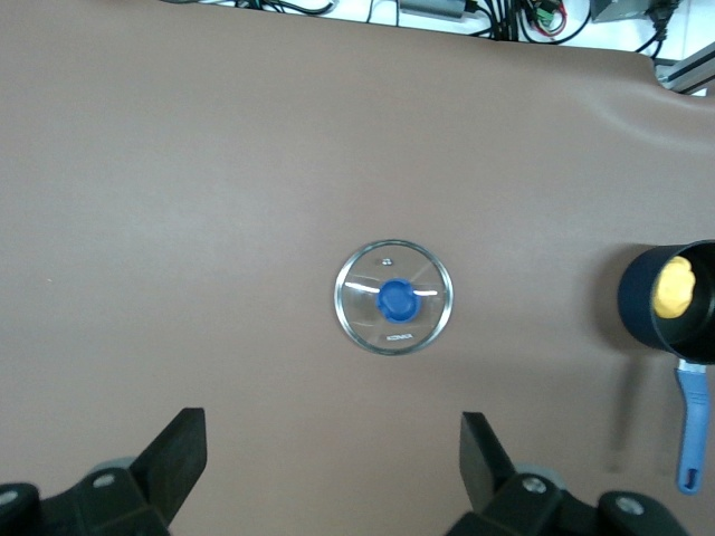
3cm wide hole, the blue knob located at (x=398, y=302) pass or not
=> No
need distance the blue handle located at (x=690, y=376) to the blue knob located at (x=398, y=302)
Roughly is fine.
=> 42cm
Find the distance between the blue handle and the camera. Roughly is fine.
=> 59cm
Depth of the blue knob located at (x=398, y=302) from the viewer? Roughly is fine.
=> 59cm
